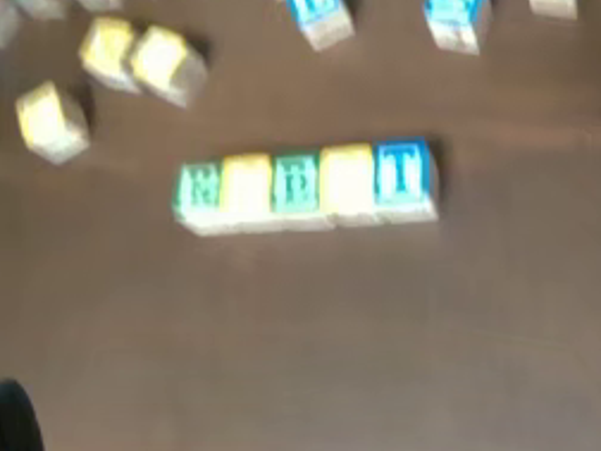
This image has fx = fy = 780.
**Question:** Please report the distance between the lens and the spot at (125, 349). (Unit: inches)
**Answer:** 19.0 in

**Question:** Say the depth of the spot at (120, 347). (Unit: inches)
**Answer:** 19.1 in

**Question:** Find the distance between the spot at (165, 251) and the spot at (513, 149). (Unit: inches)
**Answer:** 8.7 in

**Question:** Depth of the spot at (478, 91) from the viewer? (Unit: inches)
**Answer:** 17.5 in

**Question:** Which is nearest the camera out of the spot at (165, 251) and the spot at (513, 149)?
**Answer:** the spot at (513, 149)

